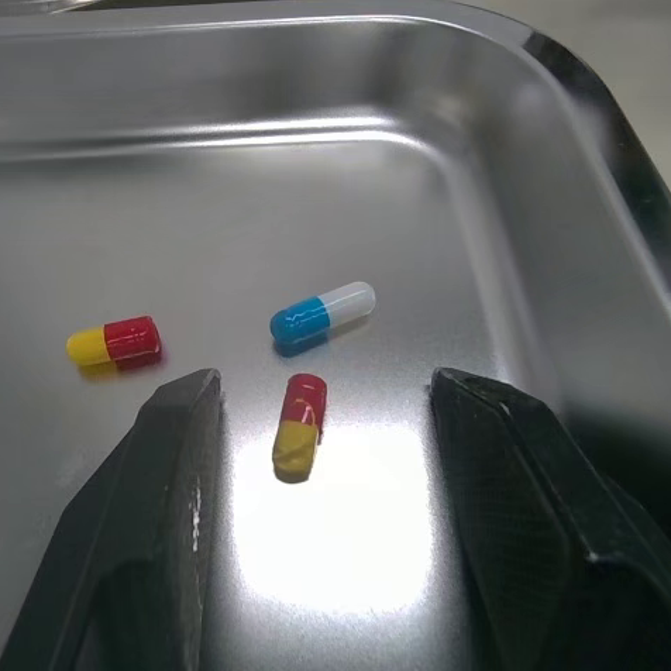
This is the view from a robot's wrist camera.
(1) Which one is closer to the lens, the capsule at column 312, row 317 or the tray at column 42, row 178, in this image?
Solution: The capsule.
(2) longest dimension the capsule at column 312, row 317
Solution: 23 millimetres.
